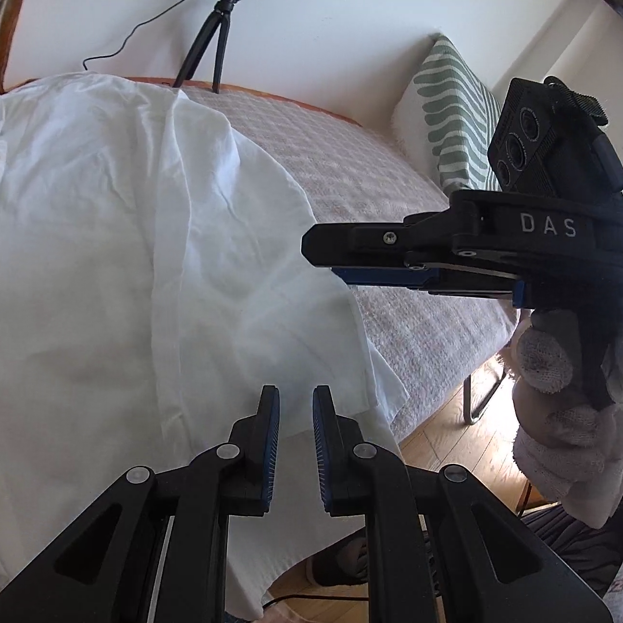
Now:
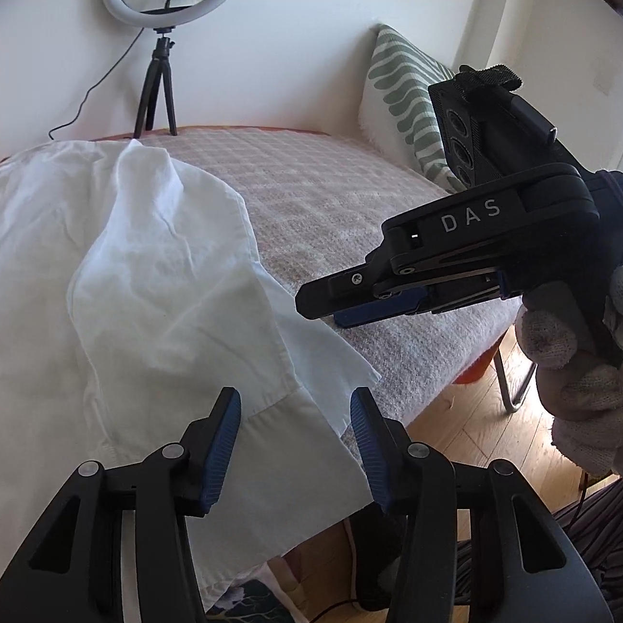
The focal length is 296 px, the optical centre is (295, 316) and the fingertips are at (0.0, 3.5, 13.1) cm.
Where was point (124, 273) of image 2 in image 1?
[192, 255]
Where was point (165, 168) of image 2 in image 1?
[225, 138]
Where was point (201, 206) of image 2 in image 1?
[259, 188]
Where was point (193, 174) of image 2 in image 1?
[251, 150]
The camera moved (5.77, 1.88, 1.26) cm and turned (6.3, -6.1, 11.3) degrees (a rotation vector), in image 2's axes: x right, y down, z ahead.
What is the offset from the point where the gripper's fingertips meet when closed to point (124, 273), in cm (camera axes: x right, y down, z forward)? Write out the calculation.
Match in image 1: (192, 255)
Lens distortion: too large to triangulate
Estimated depth ≈ 15.9 cm
Right of the camera ≈ -10.5 cm
Down from the camera ≈ -2.6 cm
From the fingertips = (right, down, depth) - fingertips = (-10.5, -2.6, 15.9) - (0.0, 3.5, 13.1) = (-10.5, -6.1, 2.8) cm
Would closing now pinch that exact spot? no
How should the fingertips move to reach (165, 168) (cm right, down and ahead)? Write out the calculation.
Match in image 1: (225, 138)
Lens distortion: too large to triangulate
Estimated depth ≈ 25.0 cm
Right of the camera ≈ -13.1 cm
Down from the camera ≈ -14.8 cm
From the fingertips = (right, down, depth) - fingertips = (-13.1, -14.8, 25.0) - (0.0, 3.5, 13.1) = (-13.1, -18.3, 11.9) cm
Would closing now pinch that exact spot? no
